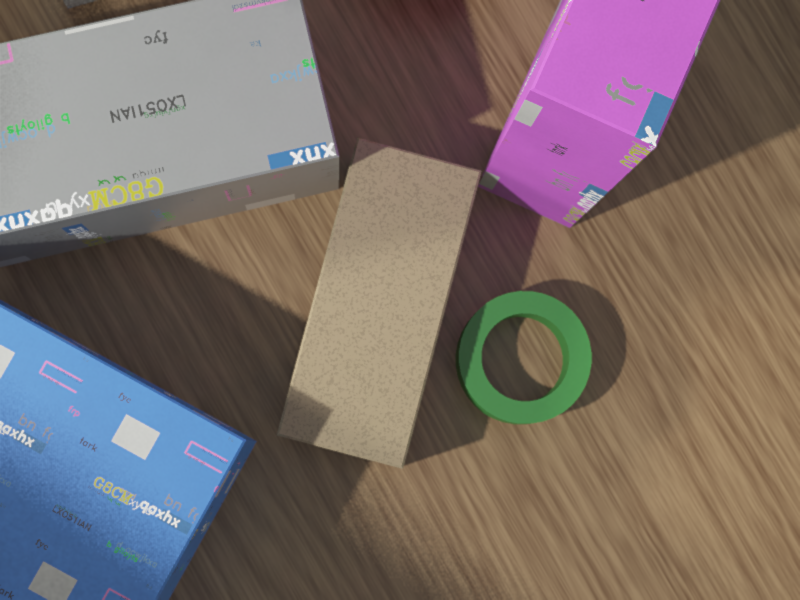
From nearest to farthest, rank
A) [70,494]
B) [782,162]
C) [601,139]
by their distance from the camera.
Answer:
1. [601,139]
2. [70,494]
3. [782,162]

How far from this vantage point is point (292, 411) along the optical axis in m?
0.613

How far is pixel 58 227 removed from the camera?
596 mm

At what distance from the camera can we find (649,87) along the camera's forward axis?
48.7 cm

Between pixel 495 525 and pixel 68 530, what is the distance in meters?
0.165

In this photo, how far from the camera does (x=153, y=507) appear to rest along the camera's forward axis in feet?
1.871

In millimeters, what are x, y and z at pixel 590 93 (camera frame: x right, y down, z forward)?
(52, -57, 486)

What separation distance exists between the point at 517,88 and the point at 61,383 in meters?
0.210

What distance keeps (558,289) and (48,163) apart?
0.643 feet

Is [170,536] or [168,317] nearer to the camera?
[170,536]

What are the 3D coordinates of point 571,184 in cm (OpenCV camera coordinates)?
(5.7, -3.8, 58.5)

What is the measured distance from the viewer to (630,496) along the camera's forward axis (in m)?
0.657

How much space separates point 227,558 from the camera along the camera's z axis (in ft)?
2.130

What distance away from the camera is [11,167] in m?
0.583

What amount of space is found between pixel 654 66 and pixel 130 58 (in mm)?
189

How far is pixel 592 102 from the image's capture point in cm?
48.6
